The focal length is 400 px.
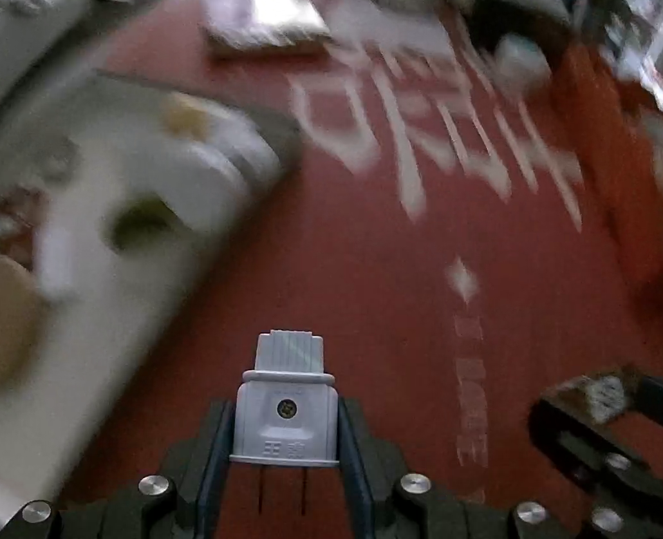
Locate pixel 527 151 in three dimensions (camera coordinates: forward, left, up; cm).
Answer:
(32.2, -18.2, 11.2)

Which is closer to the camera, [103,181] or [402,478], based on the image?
[402,478]

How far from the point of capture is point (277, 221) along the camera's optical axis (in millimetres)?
239

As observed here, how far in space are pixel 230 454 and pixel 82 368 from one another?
0.127m

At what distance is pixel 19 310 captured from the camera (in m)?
0.160

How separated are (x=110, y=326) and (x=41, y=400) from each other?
0.190 ft

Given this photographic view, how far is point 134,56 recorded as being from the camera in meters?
0.338

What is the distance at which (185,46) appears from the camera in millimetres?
351

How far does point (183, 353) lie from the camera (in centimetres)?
18.8

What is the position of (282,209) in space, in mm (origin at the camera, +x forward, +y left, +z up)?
(244, 30, 38)

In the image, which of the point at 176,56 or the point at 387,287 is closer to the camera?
the point at 387,287

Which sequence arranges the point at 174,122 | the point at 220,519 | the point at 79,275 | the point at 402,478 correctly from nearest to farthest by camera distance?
the point at 402,478, the point at 220,519, the point at 79,275, the point at 174,122

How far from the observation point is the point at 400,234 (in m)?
0.246

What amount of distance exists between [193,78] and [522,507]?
37.3 centimetres

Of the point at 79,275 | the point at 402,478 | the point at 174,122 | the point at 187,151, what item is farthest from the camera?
the point at 174,122

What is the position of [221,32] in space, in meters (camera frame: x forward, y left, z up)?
(0.326, 0.098, 0.235)

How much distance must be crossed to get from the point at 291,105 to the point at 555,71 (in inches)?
13.67

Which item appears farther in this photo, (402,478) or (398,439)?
(398,439)

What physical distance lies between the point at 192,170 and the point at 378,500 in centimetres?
15.6

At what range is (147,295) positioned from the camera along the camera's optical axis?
0.652ft

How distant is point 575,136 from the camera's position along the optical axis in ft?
1.178

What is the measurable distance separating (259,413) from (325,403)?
1.9cm

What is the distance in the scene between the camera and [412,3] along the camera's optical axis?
1.434 feet
